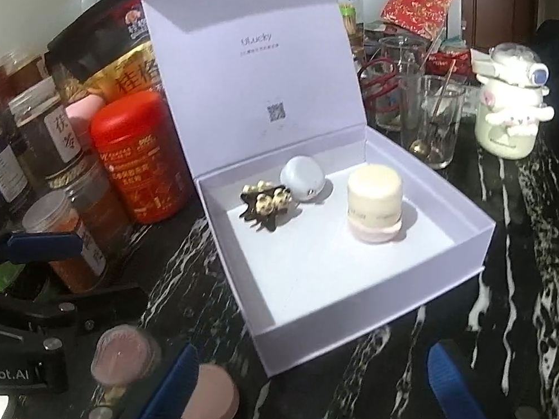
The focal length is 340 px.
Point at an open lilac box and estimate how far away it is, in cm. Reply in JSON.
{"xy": [479, 243], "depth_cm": 27.5}
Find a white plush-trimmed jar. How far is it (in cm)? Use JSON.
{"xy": [509, 109], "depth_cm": 37.3}
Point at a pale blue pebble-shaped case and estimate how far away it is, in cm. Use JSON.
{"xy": [303, 179], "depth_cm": 37.6}
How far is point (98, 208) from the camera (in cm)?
34.5
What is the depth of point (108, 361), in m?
0.233
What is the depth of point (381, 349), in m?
0.267
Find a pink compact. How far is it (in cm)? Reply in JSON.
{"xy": [121, 355], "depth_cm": 23.6}
